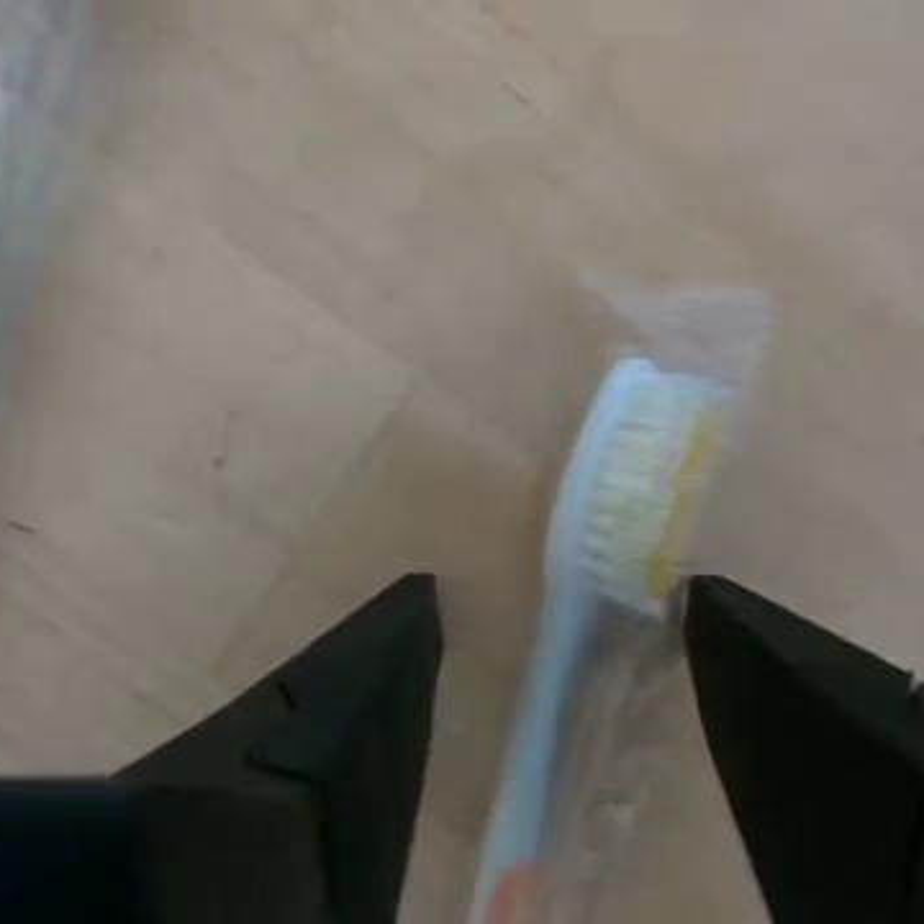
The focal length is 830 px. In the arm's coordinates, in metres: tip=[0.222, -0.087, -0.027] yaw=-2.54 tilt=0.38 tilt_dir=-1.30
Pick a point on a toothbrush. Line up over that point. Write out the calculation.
Toothbrush: at (609, 578)
Spot straight below the gripper: (557, 608)
Offset right in the image: about 0.003 m
Offset up in the image: about 0.006 m
Image right, in the arm's axes = (cos(yaw), sin(yaw)) = (cos(-2.54), sin(-2.54)) = (-0.824, -0.566)
Image up, in the arm's axes = (-sin(yaw), cos(yaw)) = (0.566, -0.824)
Move = offset right * image right + offset up * image up = 0.003 * (-0.824, -0.566) + 0.006 * (0.566, -0.824) = (0.001, -0.007) m
New position = tip + move = (0.222, -0.087) + (0.001, -0.007) = (0.223, -0.094) m
Distance to move = sqrt(0.001^2 + (-0.007)^2) = 0.007 m
Already lined up (within 0.02 m)? 0.007 < 0.02, so yes
